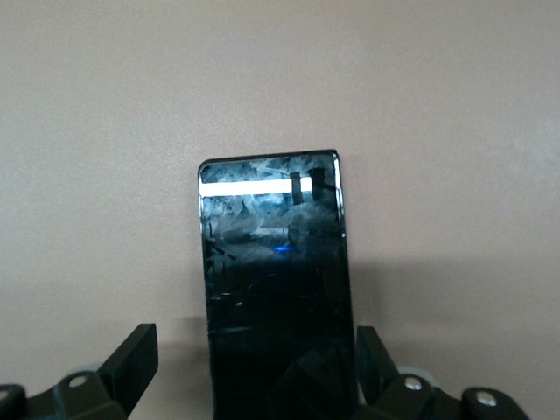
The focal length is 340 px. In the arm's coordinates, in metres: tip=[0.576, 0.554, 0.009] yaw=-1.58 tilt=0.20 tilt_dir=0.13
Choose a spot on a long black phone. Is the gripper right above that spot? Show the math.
Long black phone: pixel (275, 289)
Going straight down, the gripper lands at: (260, 331)
Offset right in the picture: about 0.007 m
Offset up in the picture: about 0.021 m
Picture right, in the arm's axes = (cos(yaw), sin(yaw)) = (cos(-1.58), sin(-1.58)) = (-0.009, -1.000)
Picture up, in the arm's axes = (-sin(yaw), cos(yaw)) = (1.000, -0.009)
Move = offset right * picture right + offset up * picture up = 0.007 * (-0.009, -1.000) + 0.021 * (1.000, -0.009) = (0.021, -0.007) m
New position = tip + move = (0.576, 0.554) + (0.021, -0.007) = (0.597, 0.547) m
Length of the move = sqrt(0.021^2 + (-0.007)^2) = 0.022 m
Lined up (within 0.02 m)? 0.022 >= 0.02, so no
